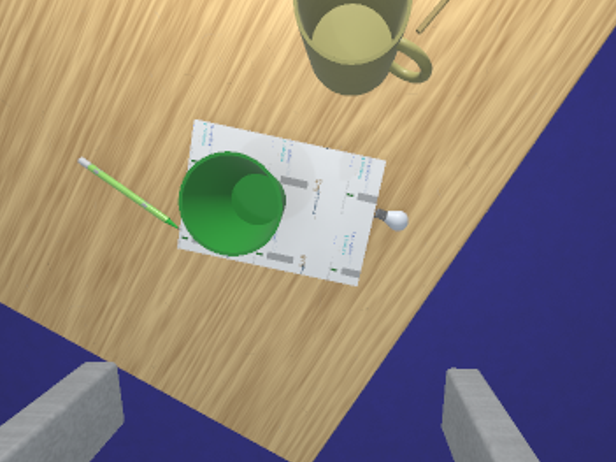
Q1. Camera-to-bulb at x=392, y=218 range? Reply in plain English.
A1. About 0.344 meters.

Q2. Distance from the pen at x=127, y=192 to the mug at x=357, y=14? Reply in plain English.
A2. Around 0.309 meters.

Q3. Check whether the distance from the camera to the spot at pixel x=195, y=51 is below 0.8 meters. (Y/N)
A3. Y

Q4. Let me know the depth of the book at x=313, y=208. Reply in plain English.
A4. That's 0.347 meters.

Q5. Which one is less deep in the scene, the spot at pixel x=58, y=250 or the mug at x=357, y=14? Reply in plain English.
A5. The mug at x=357, y=14, I think.

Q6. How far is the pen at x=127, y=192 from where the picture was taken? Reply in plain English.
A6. I'd say 0.391 meters.

